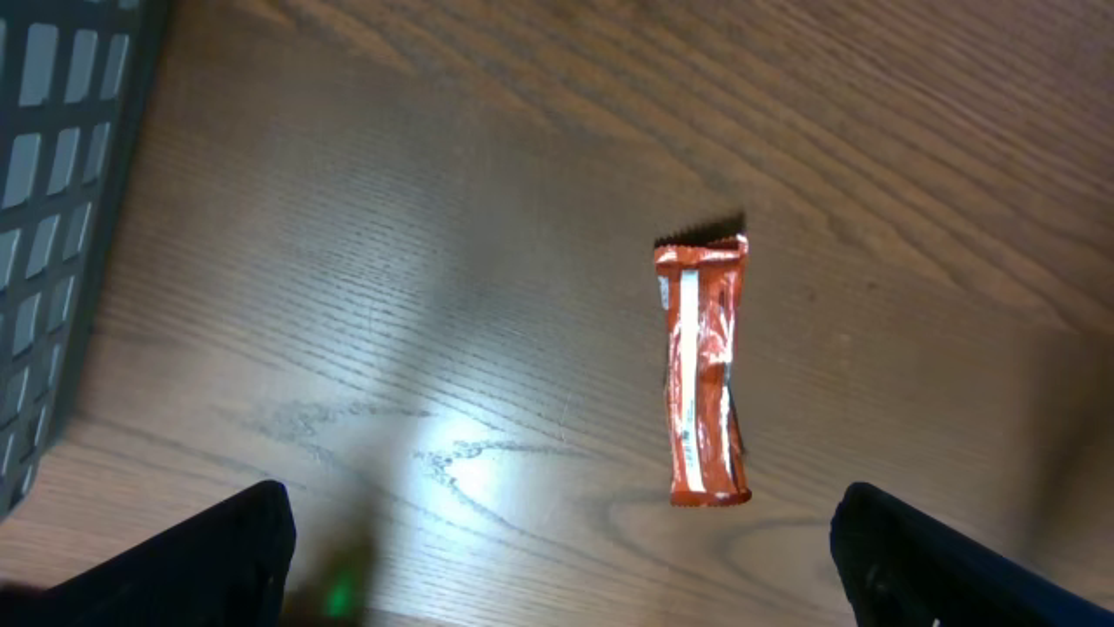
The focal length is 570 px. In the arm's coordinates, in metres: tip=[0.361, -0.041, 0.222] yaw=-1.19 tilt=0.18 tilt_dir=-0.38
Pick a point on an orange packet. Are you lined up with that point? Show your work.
Orange packet: pixel (702, 255)
Going straight down, the gripper lands at: (507, 242)
Gap right in the image ≈ 0.106 m
Gap up in the image ≈ -0.006 m
Image right, in the arm's axes = (cos(yaw), sin(yaw)) = (cos(-1.19), sin(-1.19)) = (0.372, -0.928)
Image up, in the arm's axes = (-sin(yaw), cos(yaw)) = (0.928, 0.372)
Move = gap right × image right + gap up × image up = 0.106 × (0.372, -0.928) + (-0.006) × (0.928, 0.372) = (0.034, -0.101) m
Goal = tip + move = (0.361, -0.041) + (0.034, -0.101) = (0.395, -0.142) m
Distance to move = √(0.034² + (-0.101)²) = 0.107 m
Lined up (within 0.02 m)? 0.107 ≥ 0.02, so no
